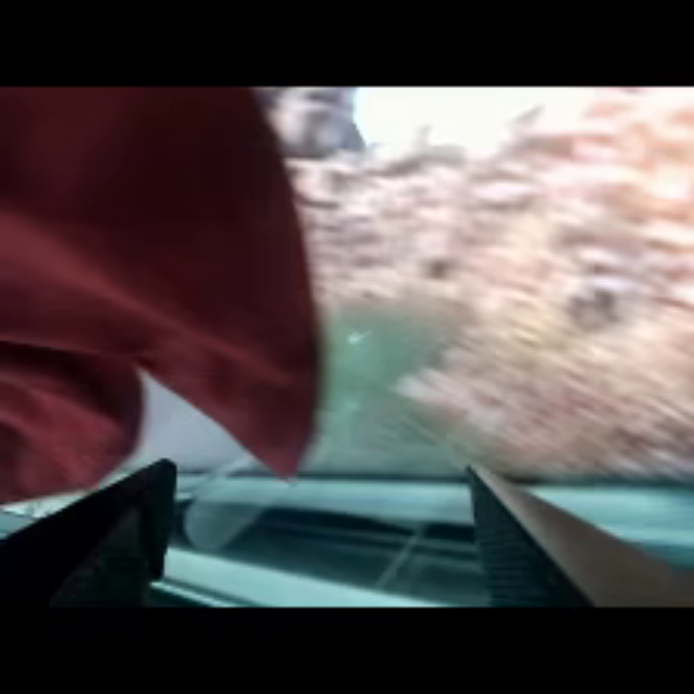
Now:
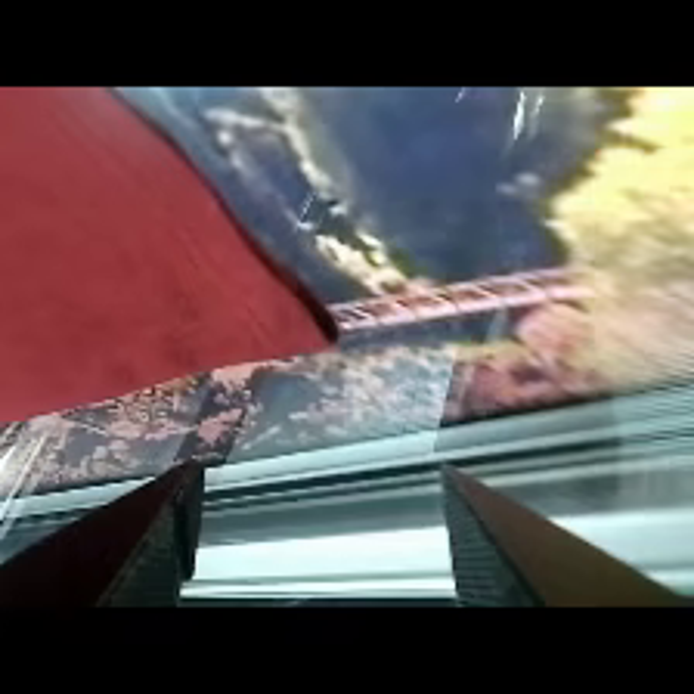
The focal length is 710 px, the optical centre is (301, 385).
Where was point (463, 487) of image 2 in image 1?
on the gripper
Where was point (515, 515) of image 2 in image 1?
on the gripper
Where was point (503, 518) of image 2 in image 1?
on the gripper
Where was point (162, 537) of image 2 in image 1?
on the gripper
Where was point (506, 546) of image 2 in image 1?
on the gripper
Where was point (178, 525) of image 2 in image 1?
on the gripper
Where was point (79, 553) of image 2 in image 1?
on the gripper
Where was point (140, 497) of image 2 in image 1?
on the gripper
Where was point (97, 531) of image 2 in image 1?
on the gripper
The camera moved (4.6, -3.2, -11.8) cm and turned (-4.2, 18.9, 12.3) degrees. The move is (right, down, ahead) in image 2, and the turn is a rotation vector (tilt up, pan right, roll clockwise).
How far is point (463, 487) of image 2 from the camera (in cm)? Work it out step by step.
Same point in image 1: it moves with the camera, so can't triangulate
Depth by eye ≈ 14.7 cm
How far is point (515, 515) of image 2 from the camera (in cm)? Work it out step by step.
Same point in image 1: it moves with the camera, so can't triangulate
Depth by eye ≈ 13.1 cm
